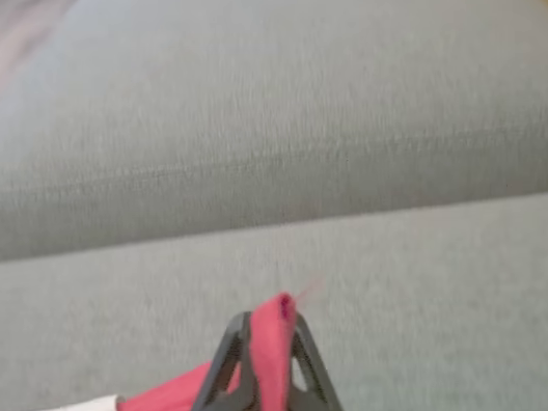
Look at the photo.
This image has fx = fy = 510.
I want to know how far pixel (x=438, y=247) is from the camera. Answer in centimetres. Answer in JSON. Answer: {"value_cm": 23.1}
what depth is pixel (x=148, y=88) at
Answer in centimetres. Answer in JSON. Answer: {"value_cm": 42.7}
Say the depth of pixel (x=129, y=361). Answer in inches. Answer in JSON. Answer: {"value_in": 7.4}
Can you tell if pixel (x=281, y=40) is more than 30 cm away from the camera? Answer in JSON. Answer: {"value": true}
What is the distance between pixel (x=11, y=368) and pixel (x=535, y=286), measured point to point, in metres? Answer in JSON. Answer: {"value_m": 0.209}
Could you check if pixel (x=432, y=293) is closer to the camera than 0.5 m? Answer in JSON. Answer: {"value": true}
